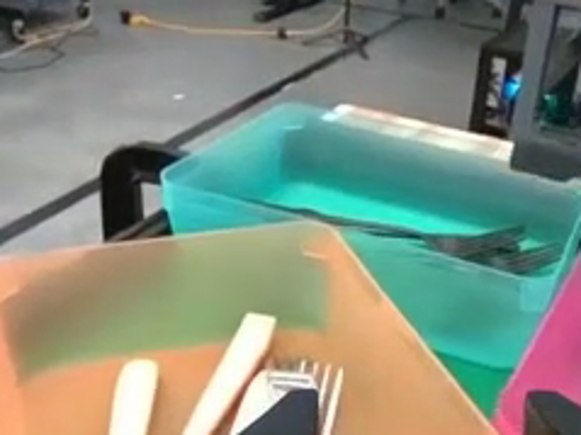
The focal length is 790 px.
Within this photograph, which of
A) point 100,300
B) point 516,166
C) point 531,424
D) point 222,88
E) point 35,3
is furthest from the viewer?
point 35,3

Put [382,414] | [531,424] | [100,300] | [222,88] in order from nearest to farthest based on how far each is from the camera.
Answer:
[531,424] < [382,414] < [100,300] < [222,88]

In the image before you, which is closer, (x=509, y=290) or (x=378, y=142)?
(x=509, y=290)

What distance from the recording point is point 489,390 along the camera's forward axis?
42.6cm

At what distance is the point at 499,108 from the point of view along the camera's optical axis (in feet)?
8.087

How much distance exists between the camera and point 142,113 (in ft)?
10.300

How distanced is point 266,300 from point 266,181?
0.189 metres

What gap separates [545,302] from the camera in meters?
0.414

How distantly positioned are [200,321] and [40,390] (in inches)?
3.61

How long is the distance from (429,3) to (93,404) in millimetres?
4623

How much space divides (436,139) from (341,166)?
0.079 m

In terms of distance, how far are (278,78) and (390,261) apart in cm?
318.8

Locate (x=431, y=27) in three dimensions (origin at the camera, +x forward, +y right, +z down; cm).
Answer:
(437.7, 78.1, -103.3)

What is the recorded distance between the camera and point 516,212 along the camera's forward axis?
1.887 ft

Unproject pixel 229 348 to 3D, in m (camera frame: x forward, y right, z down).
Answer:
(0.429, -0.032, 0.072)

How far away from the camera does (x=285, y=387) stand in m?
0.395

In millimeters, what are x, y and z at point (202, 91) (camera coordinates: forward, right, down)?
(3401, -359, -523)

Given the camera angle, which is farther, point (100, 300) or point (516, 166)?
point (100, 300)

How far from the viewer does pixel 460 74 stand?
144.61 inches

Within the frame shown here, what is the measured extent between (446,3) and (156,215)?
4375 millimetres

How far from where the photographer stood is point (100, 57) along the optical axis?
372.8cm

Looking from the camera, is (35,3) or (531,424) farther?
(35,3)

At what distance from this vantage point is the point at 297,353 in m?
0.436
